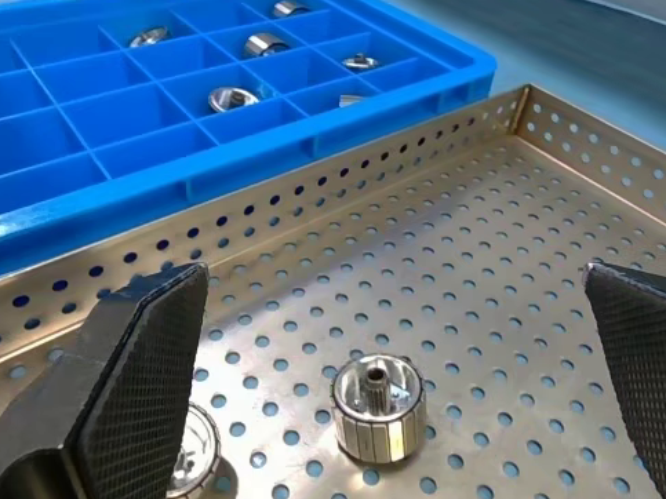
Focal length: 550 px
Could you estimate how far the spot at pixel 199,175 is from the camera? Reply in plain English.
The camera is 23.4 cm from the spot at pixel 199,175.
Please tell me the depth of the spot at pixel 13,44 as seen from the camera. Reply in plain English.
Its depth is about 35.0 cm.
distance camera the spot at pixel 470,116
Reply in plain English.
Somewhere near 33.2 cm.
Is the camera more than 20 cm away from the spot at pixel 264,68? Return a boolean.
True
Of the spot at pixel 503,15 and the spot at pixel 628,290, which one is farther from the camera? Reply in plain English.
It's the spot at pixel 503,15.
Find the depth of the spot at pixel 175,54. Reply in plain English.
It's roughly 37.3 cm from the lens.
